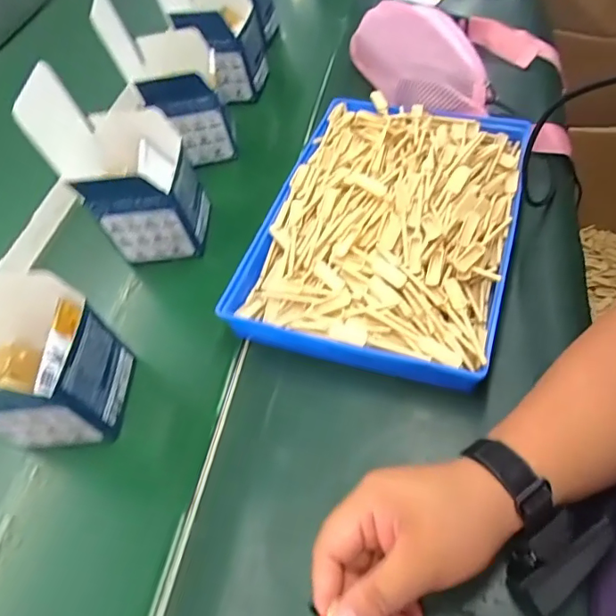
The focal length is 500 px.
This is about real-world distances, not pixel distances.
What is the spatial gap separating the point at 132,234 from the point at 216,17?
29.0 cm

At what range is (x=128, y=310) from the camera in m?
0.53

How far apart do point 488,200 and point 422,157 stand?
84 millimetres

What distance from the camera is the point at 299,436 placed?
0.41 m

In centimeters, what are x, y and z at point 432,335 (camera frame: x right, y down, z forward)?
(10.1, 2.2, 39.6)

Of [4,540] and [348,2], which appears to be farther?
[348,2]

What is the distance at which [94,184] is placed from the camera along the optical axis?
1.517ft

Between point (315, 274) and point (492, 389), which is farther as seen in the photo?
point (315, 274)

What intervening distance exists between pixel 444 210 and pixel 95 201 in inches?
12.48

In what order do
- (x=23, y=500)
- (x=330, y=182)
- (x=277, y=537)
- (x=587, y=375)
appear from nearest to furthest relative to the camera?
(x=587, y=375) < (x=277, y=537) < (x=23, y=500) < (x=330, y=182)

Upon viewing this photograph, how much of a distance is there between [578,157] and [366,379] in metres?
0.68

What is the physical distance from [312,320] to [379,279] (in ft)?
0.22

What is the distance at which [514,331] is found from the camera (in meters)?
0.42

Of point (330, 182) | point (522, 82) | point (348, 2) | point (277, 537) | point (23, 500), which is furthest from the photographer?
point (348, 2)

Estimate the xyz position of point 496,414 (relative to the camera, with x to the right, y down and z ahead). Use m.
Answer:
(0.152, 0.086, 0.391)

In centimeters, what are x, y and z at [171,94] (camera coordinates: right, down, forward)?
(-14.1, -22.6, 54.7)

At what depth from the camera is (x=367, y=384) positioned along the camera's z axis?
42.7cm

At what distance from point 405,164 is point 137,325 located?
0.32m

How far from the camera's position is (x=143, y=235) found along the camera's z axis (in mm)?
523

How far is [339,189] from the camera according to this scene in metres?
0.50

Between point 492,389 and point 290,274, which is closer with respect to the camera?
point 492,389

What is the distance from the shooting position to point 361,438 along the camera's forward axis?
0.41 meters

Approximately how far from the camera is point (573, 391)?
1.054ft
